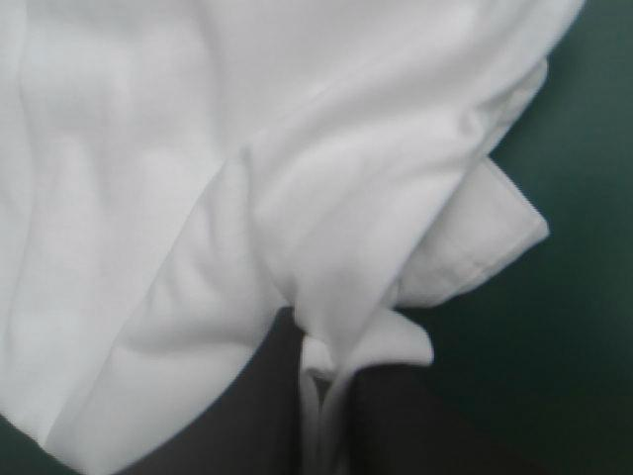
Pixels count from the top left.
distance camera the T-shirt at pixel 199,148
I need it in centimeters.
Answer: The depth is 14.8 cm.
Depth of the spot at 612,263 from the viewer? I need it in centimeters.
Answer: The camera is 10.4 cm from the spot at 612,263.
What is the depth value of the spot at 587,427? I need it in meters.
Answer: Roughly 0.107 m.
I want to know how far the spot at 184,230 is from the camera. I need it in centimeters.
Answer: Its depth is about 14.4 cm.
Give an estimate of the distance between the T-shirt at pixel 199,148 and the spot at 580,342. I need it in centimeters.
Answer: Around 11.2 cm.
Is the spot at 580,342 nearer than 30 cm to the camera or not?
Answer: yes
